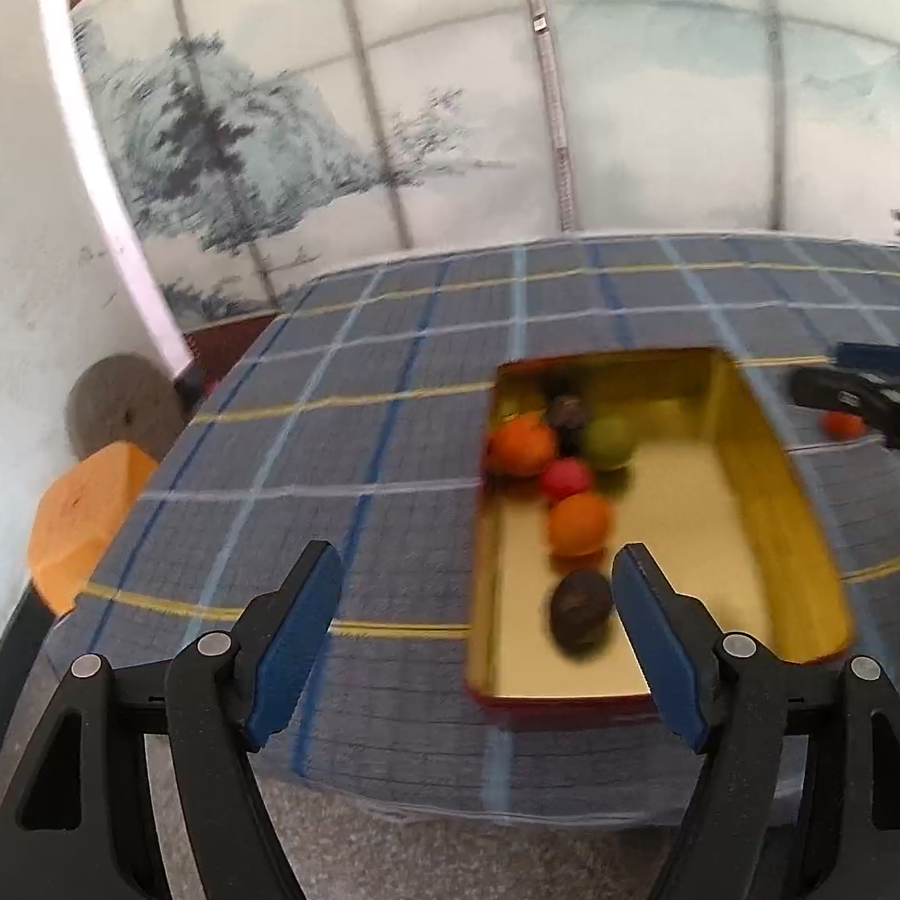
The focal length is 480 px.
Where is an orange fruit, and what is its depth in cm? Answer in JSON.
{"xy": [577, 526], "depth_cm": 24.5}
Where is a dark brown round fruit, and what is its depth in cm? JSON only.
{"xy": [581, 602], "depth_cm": 21.2}
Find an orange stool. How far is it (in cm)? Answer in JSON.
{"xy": [83, 508], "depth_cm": 61.9}
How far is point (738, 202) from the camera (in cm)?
85.2
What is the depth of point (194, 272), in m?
1.35
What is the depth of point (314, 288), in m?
0.67
